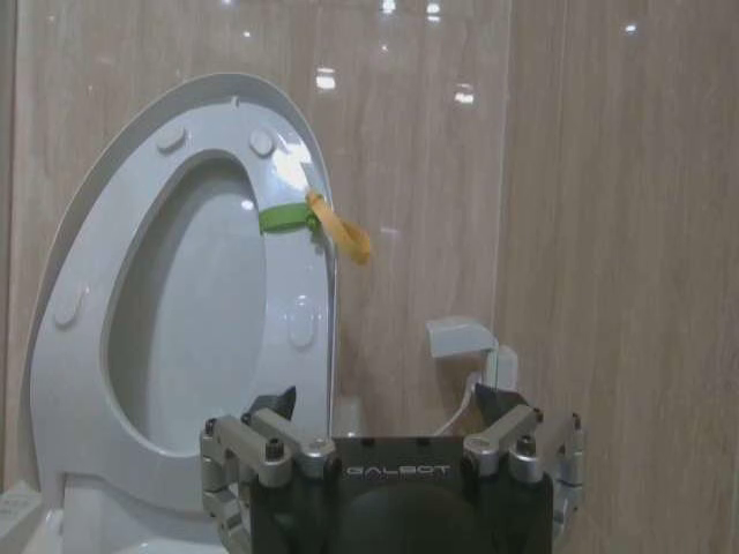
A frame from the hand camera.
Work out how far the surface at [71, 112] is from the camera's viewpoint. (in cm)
80.0 cm.
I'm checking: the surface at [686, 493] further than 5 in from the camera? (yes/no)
Yes.
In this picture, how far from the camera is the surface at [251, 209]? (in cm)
53.5 cm.
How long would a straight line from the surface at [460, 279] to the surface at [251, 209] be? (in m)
0.475 m.
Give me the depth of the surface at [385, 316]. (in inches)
32.7 in.
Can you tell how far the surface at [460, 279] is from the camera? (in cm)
82.5 cm.
